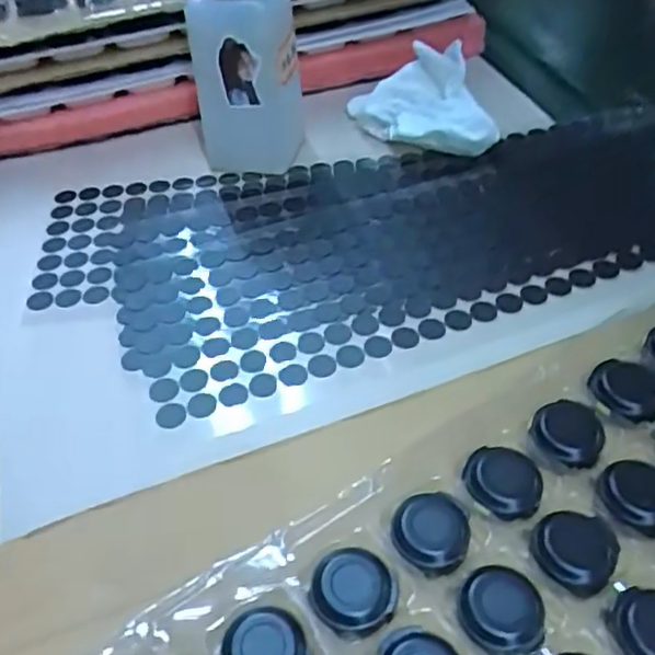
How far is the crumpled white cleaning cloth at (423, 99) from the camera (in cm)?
46.3
